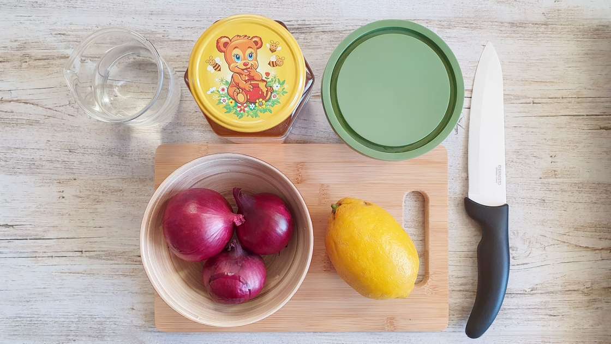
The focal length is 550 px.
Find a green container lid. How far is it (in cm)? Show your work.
Position in the image: (392, 90)
Endpoints: (324, 74), (462, 107)
Size in pixels = √((462 − 324)² + (107 − 74)²) = 142 px
True size ≈ 10.9 cm
Depth = focal length × true size ÷ size in pixels = 550 × 10.9 ÷ 142 = 42.2 cm
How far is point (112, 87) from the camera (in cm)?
49.6
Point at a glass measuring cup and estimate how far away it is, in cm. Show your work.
Position in the image: (122, 79)
Endpoints: (71, 54), (177, 106)
Size in pixels = √((177 − 71)² + (106 − 54)²) = 118 px
True size ≈ 10.5 cm
Depth = focal length × true size ÷ size in pixels = 550 × 10.5 ÷ 118 = 48.9 cm
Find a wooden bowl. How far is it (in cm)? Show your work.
Position in the image: (189, 274)
Endpoints: (192, 319), (259, 160)
Size in pixels = √((259 − 192)² + (319 − 160)²) = 173 px
True size ≈ 13.7 cm
Depth = focal length × true size ÷ size in pixels = 550 × 13.7 ÷ 173 = 43.6 cm
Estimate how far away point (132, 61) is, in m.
0.497
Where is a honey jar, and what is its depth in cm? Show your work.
Position in the image: (249, 78)
Endpoints: (222, 19), (277, 141)
Size in pixels = √((277 − 222)² + (141 − 19)²) = 134 px
True size ≈ 10.1 cm
Depth = focal length × true size ÷ size in pixels = 550 × 10.1 ÷ 134 = 41.5 cm
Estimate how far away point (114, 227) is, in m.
0.506
